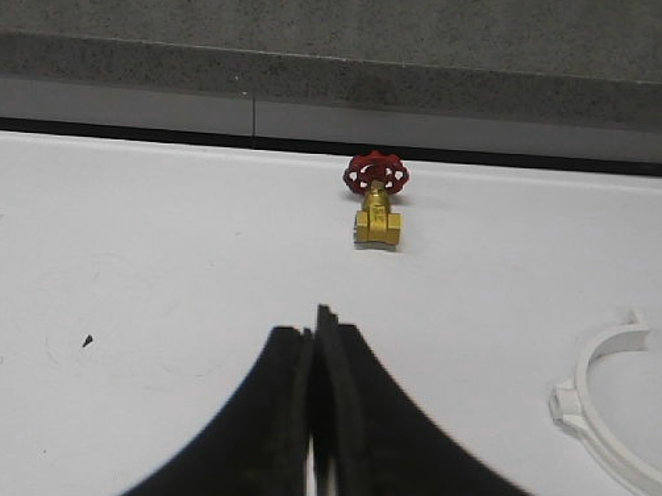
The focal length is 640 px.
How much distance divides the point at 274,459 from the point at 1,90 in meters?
0.57

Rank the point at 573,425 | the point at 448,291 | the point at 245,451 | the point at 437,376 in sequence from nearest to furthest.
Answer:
1. the point at 245,451
2. the point at 573,425
3. the point at 437,376
4. the point at 448,291

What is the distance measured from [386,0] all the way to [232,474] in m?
0.60

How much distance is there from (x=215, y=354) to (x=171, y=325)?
0.04m

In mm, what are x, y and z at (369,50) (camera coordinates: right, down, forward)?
(32, -163, 529)

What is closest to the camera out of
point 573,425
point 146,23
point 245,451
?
point 245,451

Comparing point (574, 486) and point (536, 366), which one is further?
point (536, 366)

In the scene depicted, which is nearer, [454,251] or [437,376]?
[437,376]

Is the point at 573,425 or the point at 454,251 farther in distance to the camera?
the point at 454,251

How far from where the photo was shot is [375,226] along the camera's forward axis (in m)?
0.48

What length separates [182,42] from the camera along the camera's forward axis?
1.688 feet

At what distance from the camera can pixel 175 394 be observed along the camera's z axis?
0.39 meters

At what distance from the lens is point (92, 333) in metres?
0.41

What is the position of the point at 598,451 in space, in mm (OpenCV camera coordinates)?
(149, 113, 373)

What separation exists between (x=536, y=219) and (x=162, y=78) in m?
0.33

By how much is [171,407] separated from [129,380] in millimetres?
33

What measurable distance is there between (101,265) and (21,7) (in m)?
0.25

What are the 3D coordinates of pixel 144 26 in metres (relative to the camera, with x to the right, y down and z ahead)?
(-0.156, -0.185, 0.531)

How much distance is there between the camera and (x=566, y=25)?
23.09 inches

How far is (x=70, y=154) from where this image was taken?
55.3cm

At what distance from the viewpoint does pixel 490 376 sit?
0.41m

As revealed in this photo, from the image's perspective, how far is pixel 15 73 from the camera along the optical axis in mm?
533

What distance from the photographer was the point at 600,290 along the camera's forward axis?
1.576ft
